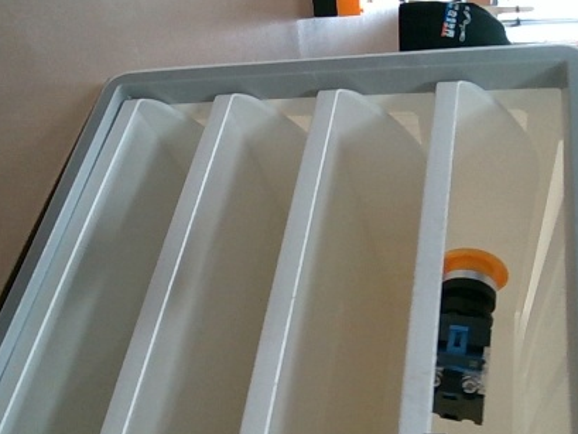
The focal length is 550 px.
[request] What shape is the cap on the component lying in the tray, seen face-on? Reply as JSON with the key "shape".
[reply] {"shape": "round"}
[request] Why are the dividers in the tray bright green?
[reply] They aren't green; they're whitish.
[request] How far is pixel 573,209 from me, looking through this camera? Tell me briefly.
[reply] Somewhere near 23.7 cm.
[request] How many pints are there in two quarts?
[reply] Four pints
[request] Tell me the distance from the viewpoint to pixel 379,24. Tell me briefly.
[reply] Looks like 118.3 cm.
[request] Which is nearer to the camera, would you say: pixel 413,412 or pixel 300,101? Answer in a sentence.
[reply] That's pixel 413,412.
[request] Determine whether pixel 537,330 or the orange-capped button at pixel 468,325 is closer to the camera. Answer in a sentence.
[reply] I'd say the orange-capped button at pixel 468,325.
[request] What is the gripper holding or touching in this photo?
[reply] No gripper is visible in the photo, so nothing can be seen being held or touched.
